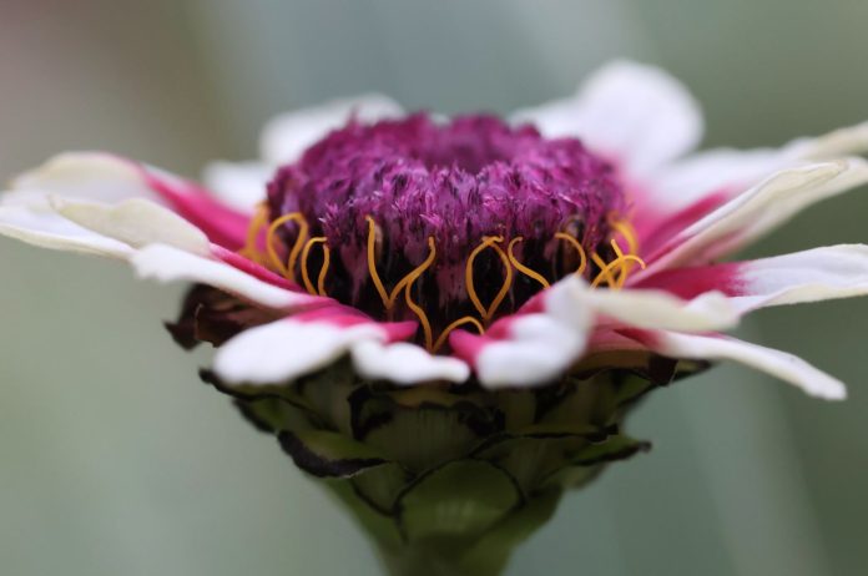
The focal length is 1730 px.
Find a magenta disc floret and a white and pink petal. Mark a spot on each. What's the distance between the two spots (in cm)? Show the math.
Magenta disc floret: at (445, 203), depth ≈ 9.7 cm
White and pink petal: at (125, 187), depth ≈ 11.1 cm
Gap across the image ≈ 2.0 cm
Depth gap = 11.1 − 9.7 = 1.4 cm
Total distance = √(gap across the image² + depth gap²) = √(2.0² + 1.4²) = 2.4 cm
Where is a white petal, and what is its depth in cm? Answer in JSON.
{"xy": [751, 359], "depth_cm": 8.4}
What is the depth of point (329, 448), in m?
0.09
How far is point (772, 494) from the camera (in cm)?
13.2
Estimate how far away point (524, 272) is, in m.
0.10
